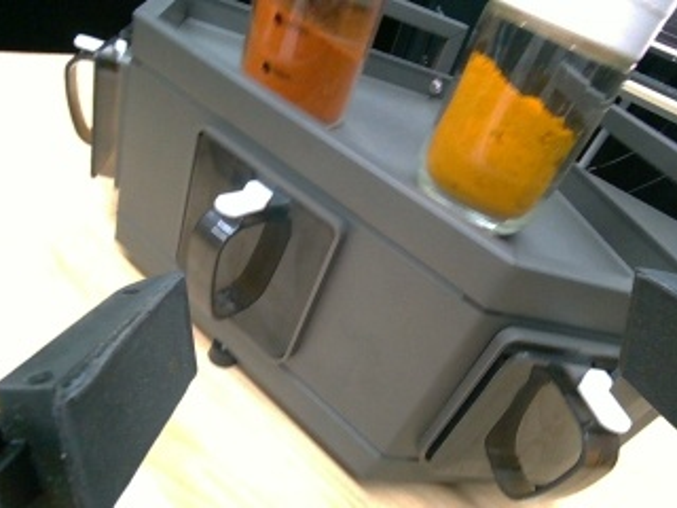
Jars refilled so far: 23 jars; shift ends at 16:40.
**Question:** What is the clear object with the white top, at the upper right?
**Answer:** A jar of yellow-orange powder

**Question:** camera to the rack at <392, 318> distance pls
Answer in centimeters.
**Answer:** 14.4 cm.

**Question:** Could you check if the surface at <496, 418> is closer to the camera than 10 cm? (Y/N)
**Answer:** N

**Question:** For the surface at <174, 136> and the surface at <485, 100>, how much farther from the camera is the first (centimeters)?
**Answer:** About 4.3 cm.

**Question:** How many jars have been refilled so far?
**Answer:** 23 jars

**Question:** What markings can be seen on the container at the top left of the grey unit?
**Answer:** It has small dark marks on its clear side.

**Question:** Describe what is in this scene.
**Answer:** A dark grey unit with angled sides stands on a light wooden surface, with black handles tipped in white on its faces. Two clear containers of orange and yellow-orange contents sit on top of it. Dark gripper fingers show at the left and right edges of the photo.

